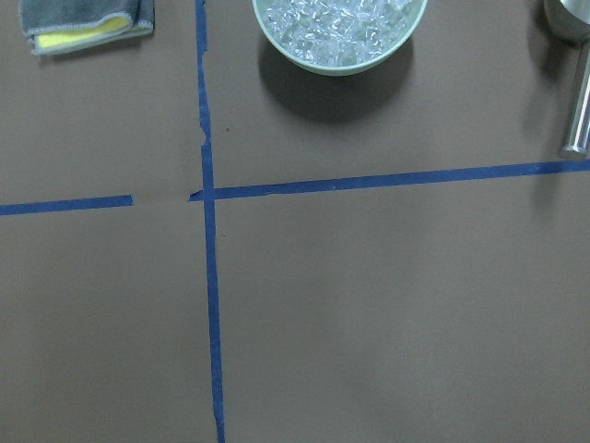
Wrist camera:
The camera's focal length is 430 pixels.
(1) How far off is the spot at [208, 418] from whoever took this picture? (in inches)
Solution: Approx. 14.8 inches
(2) the camera and the spot at [289, 264] more than 20 inches apart?
Solution: No
(3) I want to know how far the spot at [511, 70] is from the camera. (in inches)
Solution: Approx. 14.2 inches
(4) Length of the straight line joining the spot at [259, 122] and the spot at [108, 146]? (in inches)
Solution: Approx. 5.6 inches
(5) Give me the depth of the spot at [510, 287]. (in inches)
Solution: Approx. 13.9 inches
(6) depth of the spot at [108, 146]
(in inches)
Solution: Approx. 15.6 inches
(7) Guess how far the spot at [259, 122] is from the lens. (in inches)
Solution: Approx. 15.0 inches
